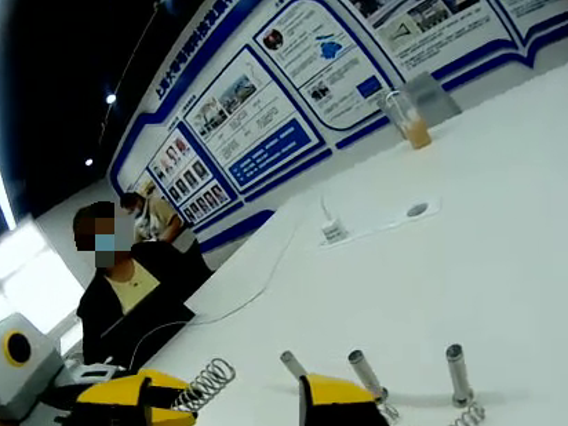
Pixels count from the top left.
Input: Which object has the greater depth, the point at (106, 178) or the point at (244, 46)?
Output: point at (106, 178)
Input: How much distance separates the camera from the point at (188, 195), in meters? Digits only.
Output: 3.58
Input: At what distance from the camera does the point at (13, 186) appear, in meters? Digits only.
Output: 2.76
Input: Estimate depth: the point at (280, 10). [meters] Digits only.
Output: 1.87
